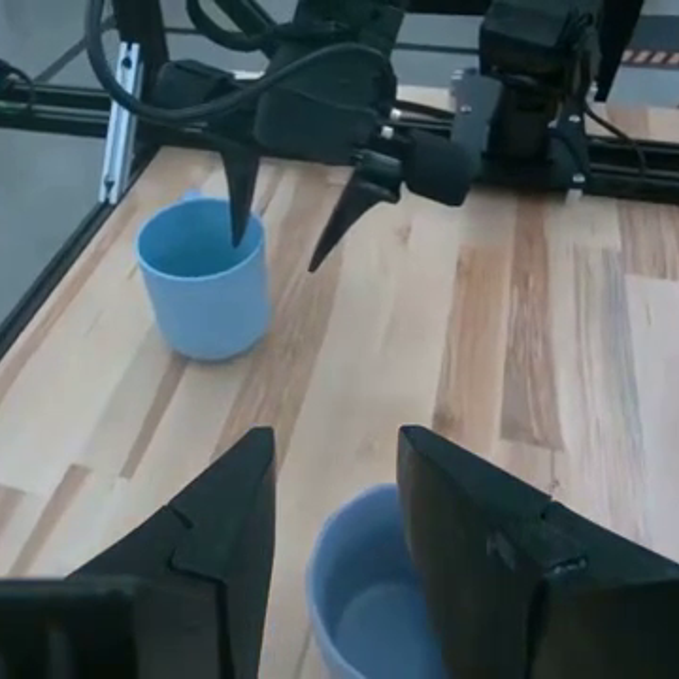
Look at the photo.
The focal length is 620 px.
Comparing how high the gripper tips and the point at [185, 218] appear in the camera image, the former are lower.
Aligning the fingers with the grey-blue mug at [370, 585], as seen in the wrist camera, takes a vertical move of 18cm down.
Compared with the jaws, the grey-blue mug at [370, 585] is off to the right.
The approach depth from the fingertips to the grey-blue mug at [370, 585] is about 16cm.
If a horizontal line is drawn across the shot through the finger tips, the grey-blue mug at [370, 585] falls below it.
